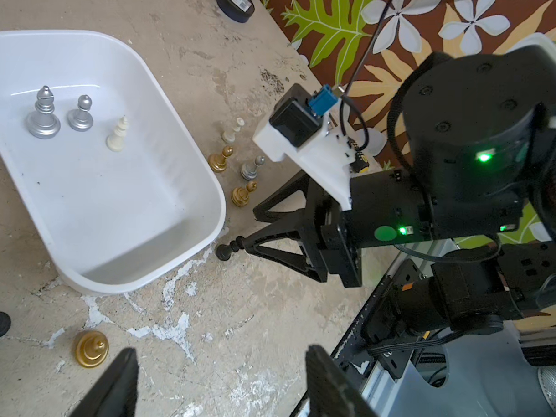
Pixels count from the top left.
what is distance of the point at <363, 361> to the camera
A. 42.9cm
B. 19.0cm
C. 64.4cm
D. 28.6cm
A
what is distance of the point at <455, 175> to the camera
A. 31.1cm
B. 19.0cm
B
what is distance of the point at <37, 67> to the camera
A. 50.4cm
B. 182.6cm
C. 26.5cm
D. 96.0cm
C
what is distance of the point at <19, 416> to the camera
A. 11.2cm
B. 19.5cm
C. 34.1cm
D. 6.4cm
B
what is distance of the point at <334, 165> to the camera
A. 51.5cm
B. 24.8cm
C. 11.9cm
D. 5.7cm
B
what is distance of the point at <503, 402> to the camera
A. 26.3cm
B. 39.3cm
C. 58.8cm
C
